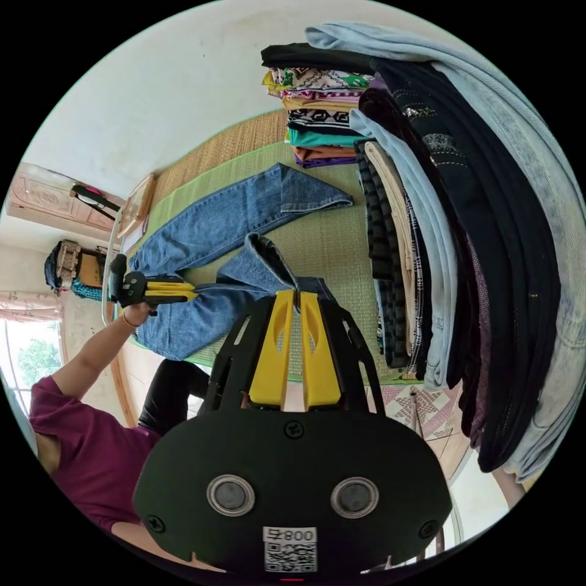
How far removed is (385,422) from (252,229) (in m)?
0.515

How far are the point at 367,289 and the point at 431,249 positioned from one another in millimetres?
212

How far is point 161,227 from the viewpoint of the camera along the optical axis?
653 mm

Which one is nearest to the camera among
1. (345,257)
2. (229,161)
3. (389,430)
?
(389,430)

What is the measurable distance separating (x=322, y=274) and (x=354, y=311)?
0.117 m

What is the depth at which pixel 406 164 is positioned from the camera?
151mm

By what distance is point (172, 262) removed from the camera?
58.9 centimetres

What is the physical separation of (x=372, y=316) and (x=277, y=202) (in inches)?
15.80

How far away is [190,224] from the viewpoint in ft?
1.917

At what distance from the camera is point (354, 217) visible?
39.8cm

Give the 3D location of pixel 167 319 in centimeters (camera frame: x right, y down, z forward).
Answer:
(-50.2, 9.0, 56.3)

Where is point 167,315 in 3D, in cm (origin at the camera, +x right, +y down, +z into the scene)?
(-50.2, 7.3, 56.5)

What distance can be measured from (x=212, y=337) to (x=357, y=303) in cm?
42.6

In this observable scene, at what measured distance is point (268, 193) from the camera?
18.37 inches

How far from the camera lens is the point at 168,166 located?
735mm

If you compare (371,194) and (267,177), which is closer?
(371,194)

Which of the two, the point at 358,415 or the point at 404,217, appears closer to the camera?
the point at 358,415

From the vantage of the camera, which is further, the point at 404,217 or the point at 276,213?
the point at 276,213

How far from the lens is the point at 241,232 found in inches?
19.29

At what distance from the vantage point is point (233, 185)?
0.532 metres

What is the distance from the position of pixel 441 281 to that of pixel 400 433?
0.655ft

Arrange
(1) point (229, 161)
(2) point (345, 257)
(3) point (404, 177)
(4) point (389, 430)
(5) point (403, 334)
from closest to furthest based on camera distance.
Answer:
(4) point (389, 430) → (3) point (404, 177) → (5) point (403, 334) → (2) point (345, 257) → (1) point (229, 161)

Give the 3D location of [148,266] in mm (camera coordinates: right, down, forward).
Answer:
(-730, -151, 658)
